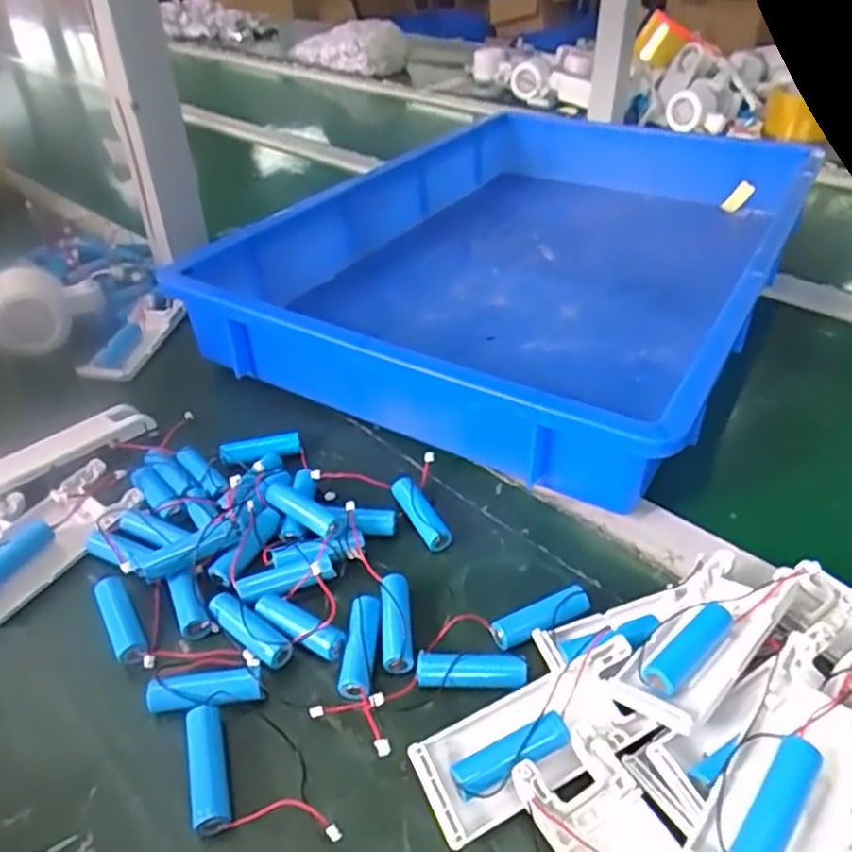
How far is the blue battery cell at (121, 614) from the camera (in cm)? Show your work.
Edge pixels: (105, 577), (135, 662)
Actual size ≈ 4.5 cm
Size in the image = √((135 - 105)² + (662 - 577)²) = 90 px
Focal length ≈ 690 px
Distance = focal length · actual size / size in the image = 690 · 4.5 / 90 = 34.5 cm
